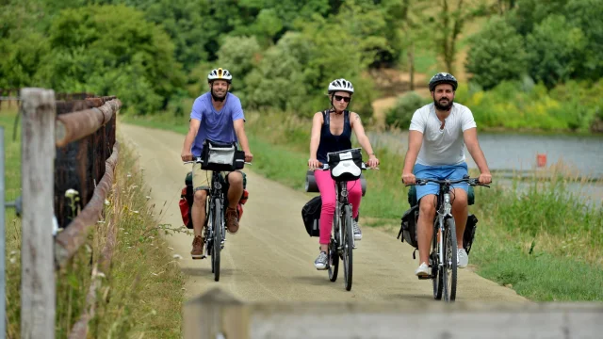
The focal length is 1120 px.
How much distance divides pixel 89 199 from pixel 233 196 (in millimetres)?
4121

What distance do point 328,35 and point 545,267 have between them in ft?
222

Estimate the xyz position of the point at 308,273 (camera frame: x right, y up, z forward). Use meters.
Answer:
(0.07, -0.99, 10.62)

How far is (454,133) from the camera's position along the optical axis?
885 cm

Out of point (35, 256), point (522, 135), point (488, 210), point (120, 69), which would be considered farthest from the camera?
point (120, 69)

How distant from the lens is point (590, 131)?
2657 inches

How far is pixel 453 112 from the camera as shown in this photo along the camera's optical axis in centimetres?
886

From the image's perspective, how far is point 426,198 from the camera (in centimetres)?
877

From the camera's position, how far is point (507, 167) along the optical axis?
35.8 meters

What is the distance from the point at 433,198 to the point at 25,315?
16.2ft

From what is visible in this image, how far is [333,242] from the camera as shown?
1002 cm

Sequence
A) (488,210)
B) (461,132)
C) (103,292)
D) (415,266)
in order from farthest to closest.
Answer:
(488,210) → (415,266) → (461,132) → (103,292)

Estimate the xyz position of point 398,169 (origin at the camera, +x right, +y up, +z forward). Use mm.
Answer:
(1937, 9, 22438)

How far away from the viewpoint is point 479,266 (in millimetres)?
11586

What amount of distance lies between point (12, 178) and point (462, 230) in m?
14.6

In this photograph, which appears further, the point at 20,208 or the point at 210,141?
the point at 210,141

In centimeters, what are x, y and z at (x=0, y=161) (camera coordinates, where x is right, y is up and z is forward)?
(-119, 3, 442)

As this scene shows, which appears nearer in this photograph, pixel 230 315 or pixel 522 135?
pixel 230 315

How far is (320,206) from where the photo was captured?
34.3ft

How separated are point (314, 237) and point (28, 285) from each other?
9.39 meters

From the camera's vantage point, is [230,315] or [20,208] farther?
[20,208]

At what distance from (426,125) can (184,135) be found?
31.6 metres

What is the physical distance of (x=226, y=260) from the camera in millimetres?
11406
